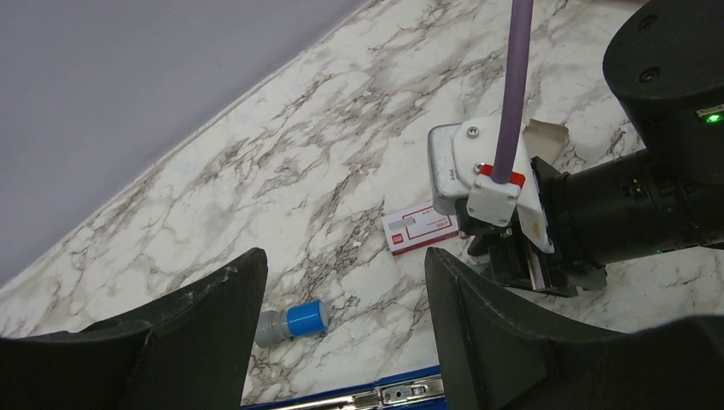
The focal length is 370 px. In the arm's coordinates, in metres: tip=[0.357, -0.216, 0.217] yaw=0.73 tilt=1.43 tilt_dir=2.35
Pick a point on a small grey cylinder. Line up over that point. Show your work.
Small grey cylinder: at (294, 320)
Going straight down, the gripper lands at: (425, 349)
Error right in the picture: about -0.109 m
Error up in the picture: about 0.025 m
Picture right, in the arm's axes = (cos(yaw), sin(yaw)) = (cos(0.73), sin(0.73)) = (0.745, 0.667)
Picture up, in the arm's axes = (-sin(yaw), cos(yaw)) = (-0.667, 0.745)
Move = error right * picture right + error up * picture up = -0.109 * (0.745, 0.667) + 0.025 * (-0.667, 0.745) = (-0.098, -0.054) m
Goal = tip + move = (0.357, -0.216) + (-0.098, -0.054) = (0.259, -0.270) m
Distance to move = sqrt((-0.098)^2 + (-0.054)^2) = 0.112 m
Lined up to begin with (within 0.02 m)? 0.112 >= 0.02, so no
